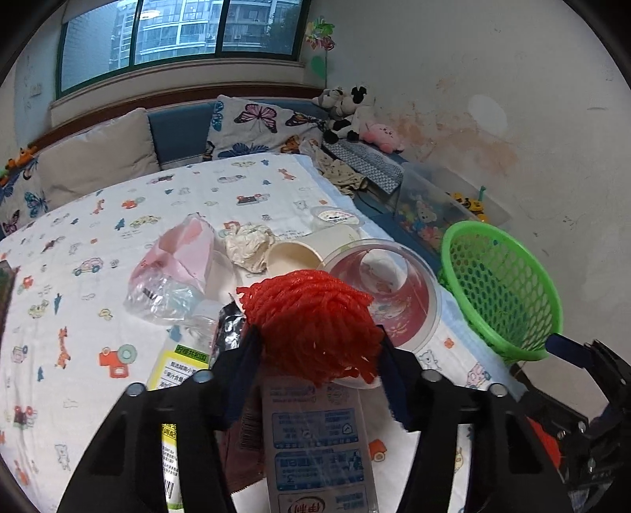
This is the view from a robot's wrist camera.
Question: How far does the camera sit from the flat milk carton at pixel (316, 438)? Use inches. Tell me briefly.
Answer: The flat milk carton at pixel (316, 438) lies at roughly 4.7 in from the camera.

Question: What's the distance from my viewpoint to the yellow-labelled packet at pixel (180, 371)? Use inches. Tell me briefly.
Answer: In camera coordinates, the yellow-labelled packet at pixel (180, 371) has a depth of 4.7 in.

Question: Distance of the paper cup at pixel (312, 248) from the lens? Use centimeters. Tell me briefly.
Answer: The paper cup at pixel (312, 248) has a depth from the camera of 19.6 cm.

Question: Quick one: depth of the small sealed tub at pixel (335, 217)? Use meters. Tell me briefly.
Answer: Looking through the camera, the small sealed tub at pixel (335, 217) is about 0.317 m away.

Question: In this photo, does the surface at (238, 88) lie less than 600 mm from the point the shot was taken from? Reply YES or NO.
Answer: NO.

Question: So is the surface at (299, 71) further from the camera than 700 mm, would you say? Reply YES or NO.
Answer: YES.

